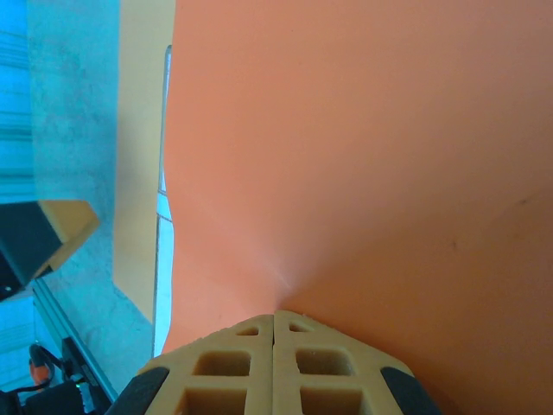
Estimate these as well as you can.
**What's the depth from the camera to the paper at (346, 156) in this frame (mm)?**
89 mm.

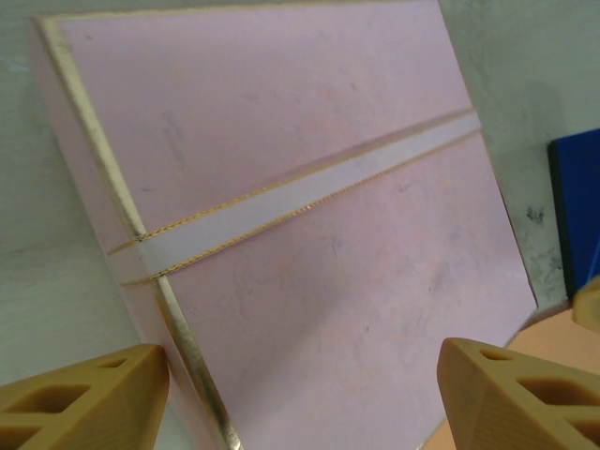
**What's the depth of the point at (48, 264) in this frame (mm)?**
127 mm.

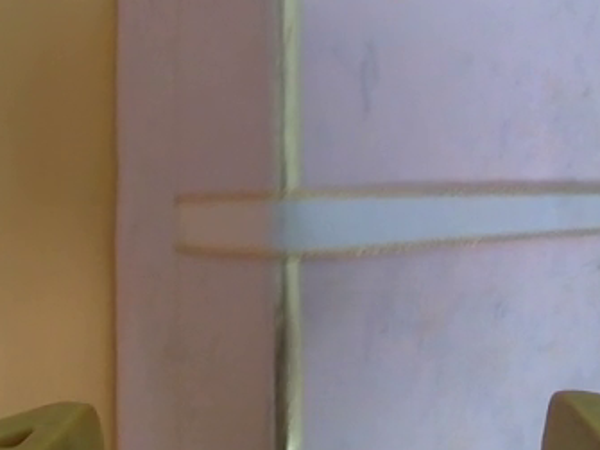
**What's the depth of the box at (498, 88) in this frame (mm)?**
131 mm.

